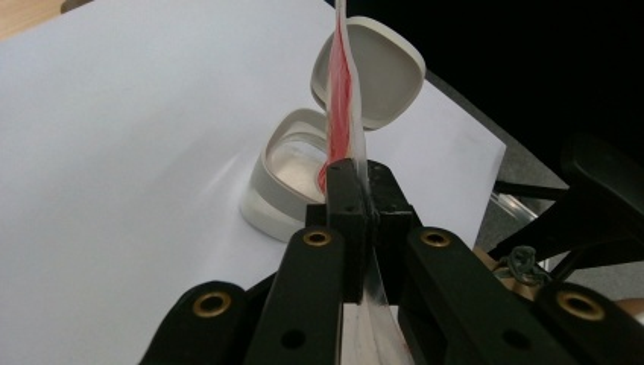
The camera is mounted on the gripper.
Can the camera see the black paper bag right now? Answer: No
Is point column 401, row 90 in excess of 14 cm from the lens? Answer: Yes
